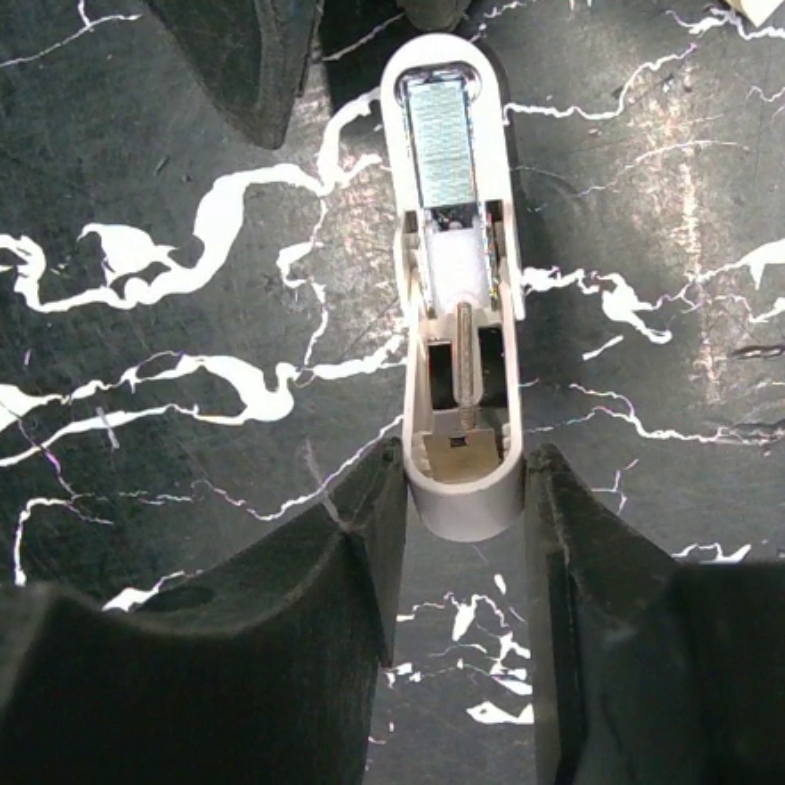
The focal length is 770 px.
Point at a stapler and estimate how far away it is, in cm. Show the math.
Pixel: (458, 287)
Endpoints: (399, 291), (518, 283)
Apparent span = sqrt((518 - 399)^2 + (291 - 283)^2) = 119 px
Actual span: about 2.7 cm
Depth = focal length * actual span / apparent span = 770 * 2.7 / 119 = 17.5 cm
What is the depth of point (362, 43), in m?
0.18
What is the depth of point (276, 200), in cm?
19.3
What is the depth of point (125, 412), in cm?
21.2
